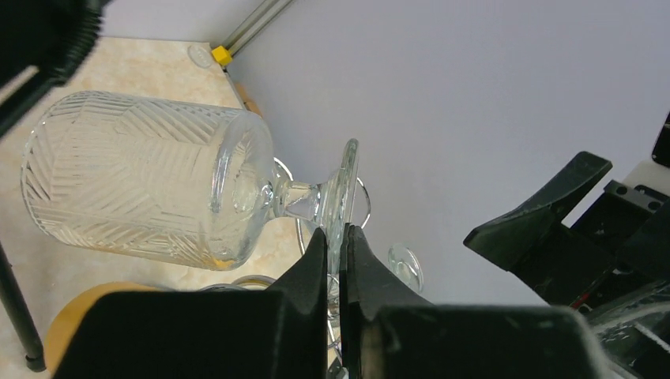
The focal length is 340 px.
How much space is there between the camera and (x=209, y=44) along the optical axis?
0.723 m

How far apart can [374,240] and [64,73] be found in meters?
0.740

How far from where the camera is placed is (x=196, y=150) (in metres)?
0.127

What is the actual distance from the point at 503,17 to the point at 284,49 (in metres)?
0.424

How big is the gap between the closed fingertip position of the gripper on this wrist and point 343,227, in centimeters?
1.4

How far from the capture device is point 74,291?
1.321 ft

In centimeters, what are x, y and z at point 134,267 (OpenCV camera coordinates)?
(-28.1, 10.6, 46.3)

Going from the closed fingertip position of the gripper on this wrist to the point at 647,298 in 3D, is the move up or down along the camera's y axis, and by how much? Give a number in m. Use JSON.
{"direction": "down", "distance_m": 0.032}

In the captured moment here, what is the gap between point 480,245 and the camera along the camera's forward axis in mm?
207

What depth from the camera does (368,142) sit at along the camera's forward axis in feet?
2.332

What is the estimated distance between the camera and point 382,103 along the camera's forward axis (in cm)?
67.3

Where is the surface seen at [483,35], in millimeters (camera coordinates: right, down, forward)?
(237, -256, 563)

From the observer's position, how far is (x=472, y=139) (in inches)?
24.45

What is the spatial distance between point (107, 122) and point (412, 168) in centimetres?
60.4

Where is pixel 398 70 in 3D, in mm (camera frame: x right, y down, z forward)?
(109, -223, 639)

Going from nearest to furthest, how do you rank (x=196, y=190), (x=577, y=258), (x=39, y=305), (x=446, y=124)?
(x=196, y=190)
(x=577, y=258)
(x=39, y=305)
(x=446, y=124)

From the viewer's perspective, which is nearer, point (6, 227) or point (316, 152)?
point (6, 227)

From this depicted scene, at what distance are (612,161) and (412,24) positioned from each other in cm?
39.9

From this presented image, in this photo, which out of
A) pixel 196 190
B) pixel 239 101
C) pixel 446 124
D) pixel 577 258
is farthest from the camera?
pixel 239 101

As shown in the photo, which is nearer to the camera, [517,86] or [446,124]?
[517,86]

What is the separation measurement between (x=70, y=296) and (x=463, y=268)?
0.650 metres

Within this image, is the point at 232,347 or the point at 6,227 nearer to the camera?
the point at 232,347

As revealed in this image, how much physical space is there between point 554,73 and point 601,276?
0.439 metres

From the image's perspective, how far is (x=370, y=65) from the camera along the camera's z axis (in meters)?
0.660

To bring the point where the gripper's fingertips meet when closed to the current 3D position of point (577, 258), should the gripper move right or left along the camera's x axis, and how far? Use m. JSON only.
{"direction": "right", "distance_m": 0.157}

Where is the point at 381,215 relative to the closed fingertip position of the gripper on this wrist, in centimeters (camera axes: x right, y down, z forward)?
(8.9, 3.9, 60.3)

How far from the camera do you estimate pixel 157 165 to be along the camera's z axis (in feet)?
0.413
